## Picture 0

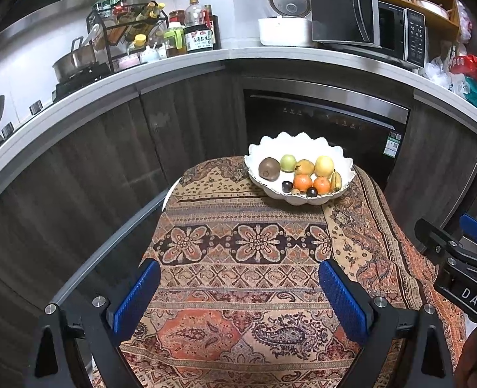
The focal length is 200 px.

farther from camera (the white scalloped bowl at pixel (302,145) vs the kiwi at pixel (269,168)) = The white scalloped bowl.
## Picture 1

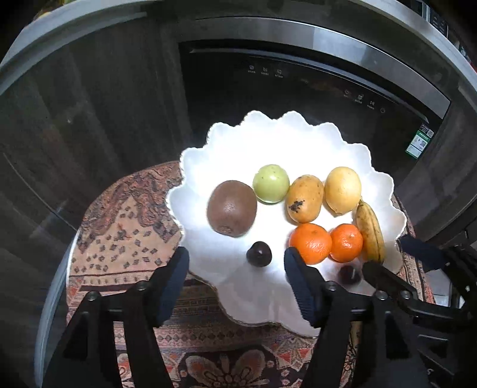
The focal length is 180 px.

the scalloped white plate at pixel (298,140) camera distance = 26 cm.
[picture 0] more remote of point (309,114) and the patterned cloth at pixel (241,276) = Point (309,114).
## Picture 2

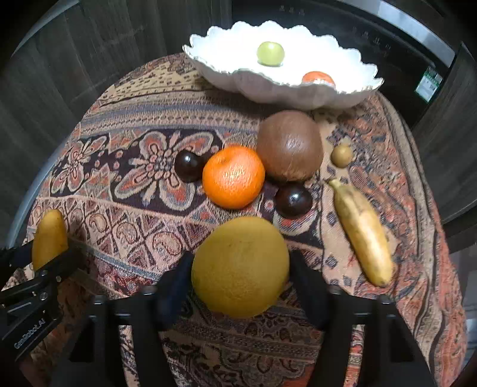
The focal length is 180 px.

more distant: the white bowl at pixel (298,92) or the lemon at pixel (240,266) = The white bowl.
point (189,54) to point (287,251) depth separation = 6 cm.
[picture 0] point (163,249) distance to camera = 39 cm.
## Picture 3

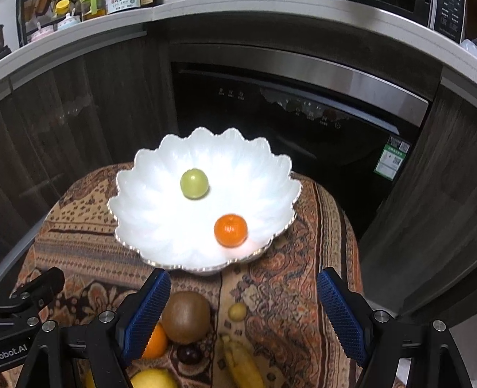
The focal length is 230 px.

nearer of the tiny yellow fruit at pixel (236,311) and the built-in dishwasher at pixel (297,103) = The tiny yellow fruit.
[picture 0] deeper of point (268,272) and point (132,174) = Point (132,174).
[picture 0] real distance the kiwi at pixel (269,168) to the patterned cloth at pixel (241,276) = 27 cm.
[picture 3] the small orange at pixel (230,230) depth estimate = 30 cm.
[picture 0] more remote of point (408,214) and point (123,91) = Point (408,214).
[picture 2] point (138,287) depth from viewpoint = 12 cm.
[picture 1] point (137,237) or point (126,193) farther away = Point (126,193).
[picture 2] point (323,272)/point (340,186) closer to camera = Point (323,272).
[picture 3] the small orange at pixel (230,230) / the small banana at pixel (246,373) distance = 18 cm.
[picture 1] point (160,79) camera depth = 34 cm.
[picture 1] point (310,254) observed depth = 17 cm.
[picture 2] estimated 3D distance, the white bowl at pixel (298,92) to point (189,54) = 14 cm.
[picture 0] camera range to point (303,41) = 64 cm.
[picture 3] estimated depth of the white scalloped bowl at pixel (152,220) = 34 cm.
